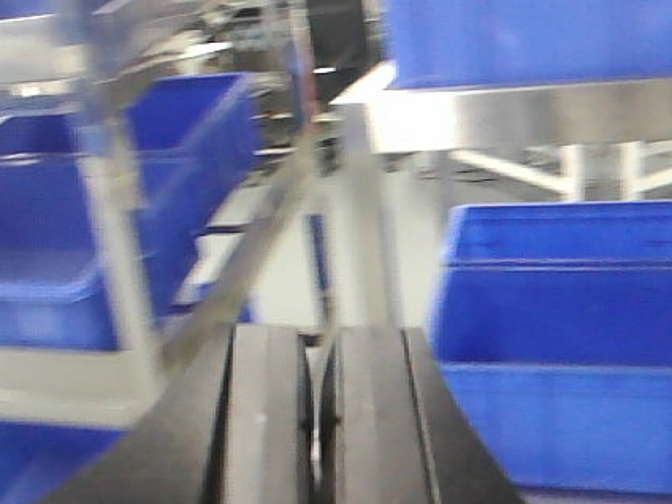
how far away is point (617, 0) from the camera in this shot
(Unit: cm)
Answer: Around 75.7 cm.
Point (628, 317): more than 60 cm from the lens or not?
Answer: Yes.
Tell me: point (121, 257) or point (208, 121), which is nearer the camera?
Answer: Point (121, 257).
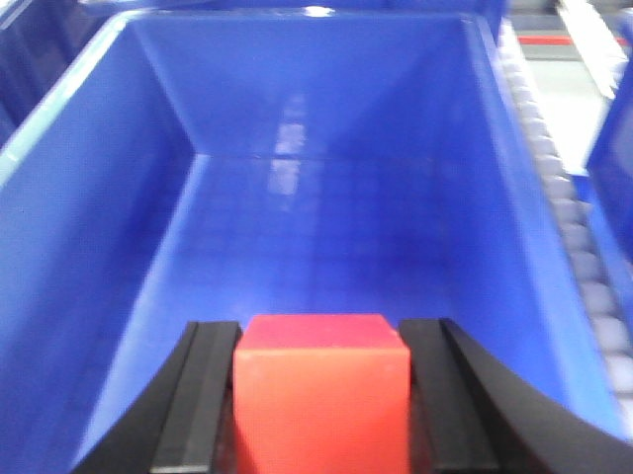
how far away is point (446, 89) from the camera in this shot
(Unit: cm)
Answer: Around 50.1 cm.
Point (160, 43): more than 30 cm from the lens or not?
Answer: Yes.
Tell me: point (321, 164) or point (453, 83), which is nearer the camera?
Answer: Point (453, 83).
